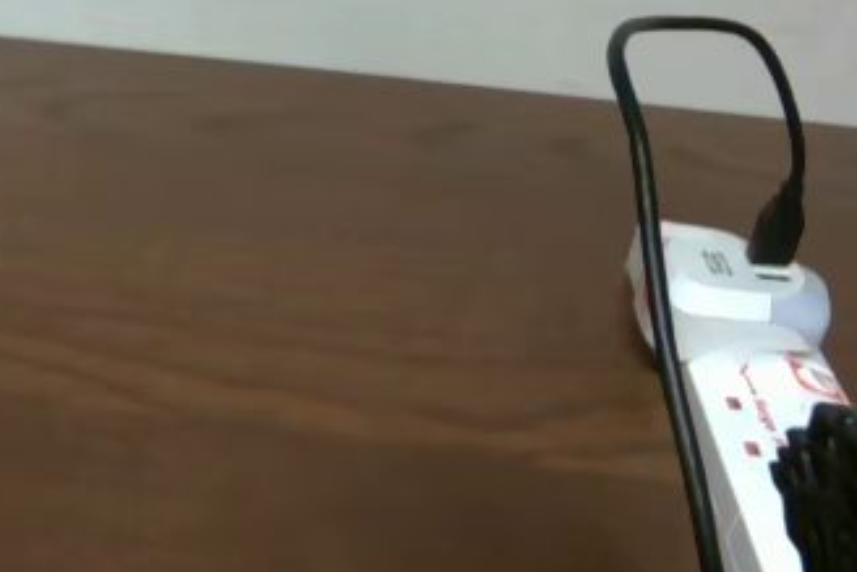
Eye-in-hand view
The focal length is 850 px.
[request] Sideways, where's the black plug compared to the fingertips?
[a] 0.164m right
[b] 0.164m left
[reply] [a]
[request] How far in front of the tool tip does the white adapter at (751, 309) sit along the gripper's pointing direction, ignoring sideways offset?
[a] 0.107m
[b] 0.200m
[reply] [b]
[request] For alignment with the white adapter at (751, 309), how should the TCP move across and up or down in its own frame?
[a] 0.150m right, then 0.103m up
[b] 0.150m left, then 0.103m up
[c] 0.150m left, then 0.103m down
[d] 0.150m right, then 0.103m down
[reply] [d]
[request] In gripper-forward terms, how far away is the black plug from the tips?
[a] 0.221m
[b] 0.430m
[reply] [a]
